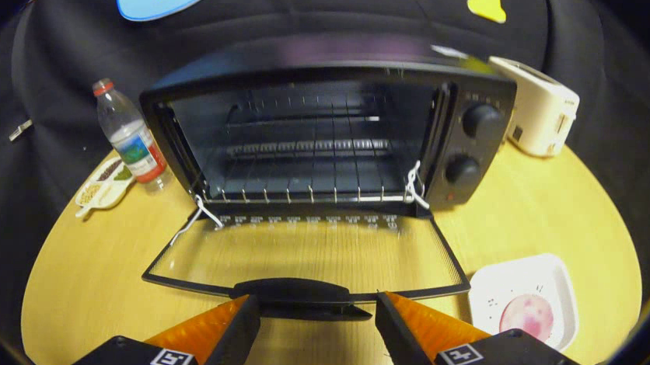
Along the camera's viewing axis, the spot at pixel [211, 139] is twenty-eight centimetres out.
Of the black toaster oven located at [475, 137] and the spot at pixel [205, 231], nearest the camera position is the black toaster oven located at [475, 137].
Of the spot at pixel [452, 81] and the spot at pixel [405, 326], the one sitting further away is the spot at pixel [452, 81].
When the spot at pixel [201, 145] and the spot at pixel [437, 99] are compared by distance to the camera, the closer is the spot at pixel [437, 99].
